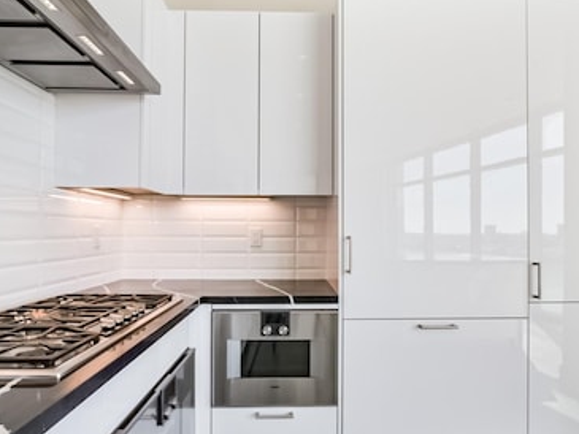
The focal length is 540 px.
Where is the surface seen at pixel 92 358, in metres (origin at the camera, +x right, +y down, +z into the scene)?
(-0.42, 0.31, 1.17)

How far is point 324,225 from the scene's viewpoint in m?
2.94

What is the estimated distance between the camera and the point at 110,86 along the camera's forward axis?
2.18m

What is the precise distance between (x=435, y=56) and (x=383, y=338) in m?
1.26

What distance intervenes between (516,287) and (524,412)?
56 centimetres

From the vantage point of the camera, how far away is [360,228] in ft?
7.74

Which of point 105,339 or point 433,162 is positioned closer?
point 105,339

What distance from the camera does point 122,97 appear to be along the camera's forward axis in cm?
232

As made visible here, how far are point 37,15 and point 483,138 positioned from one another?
180 centimetres

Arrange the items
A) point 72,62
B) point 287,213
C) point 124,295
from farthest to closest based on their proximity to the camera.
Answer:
point 287,213, point 124,295, point 72,62

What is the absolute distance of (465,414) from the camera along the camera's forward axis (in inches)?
92.9

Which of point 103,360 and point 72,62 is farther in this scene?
point 72,62

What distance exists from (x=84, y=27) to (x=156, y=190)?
1.08m

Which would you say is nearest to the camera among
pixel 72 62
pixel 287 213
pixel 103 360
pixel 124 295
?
pixel 103 360

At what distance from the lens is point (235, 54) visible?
2660 millimetres

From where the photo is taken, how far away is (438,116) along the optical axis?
2381mm

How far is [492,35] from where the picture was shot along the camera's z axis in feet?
7.88

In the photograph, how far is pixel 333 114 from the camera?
8.63ft

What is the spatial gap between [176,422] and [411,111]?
1.57 metres

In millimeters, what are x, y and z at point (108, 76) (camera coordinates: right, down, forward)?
(-657, -510, 2005)

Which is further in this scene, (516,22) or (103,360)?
(516,22)

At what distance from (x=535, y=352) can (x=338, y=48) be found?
1604 millimetres

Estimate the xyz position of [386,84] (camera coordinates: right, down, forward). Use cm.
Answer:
(43, -58, 238)
